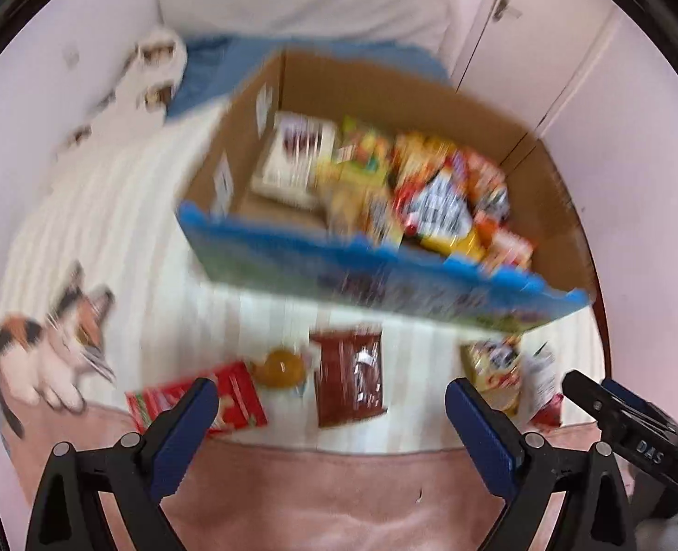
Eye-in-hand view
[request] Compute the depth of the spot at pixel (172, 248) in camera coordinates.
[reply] Around 24.2 centimetres.
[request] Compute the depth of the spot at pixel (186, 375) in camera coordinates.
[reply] Around 21.6 centimetres.
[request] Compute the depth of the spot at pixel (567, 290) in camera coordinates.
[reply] Around 21.5 centimetres.
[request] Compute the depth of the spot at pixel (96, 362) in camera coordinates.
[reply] Around 20.2 centimetres.
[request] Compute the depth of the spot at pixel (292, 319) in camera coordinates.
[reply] Around 24.5 centimetres.
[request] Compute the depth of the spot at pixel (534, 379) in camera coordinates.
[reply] Around 24.7 centimetres.
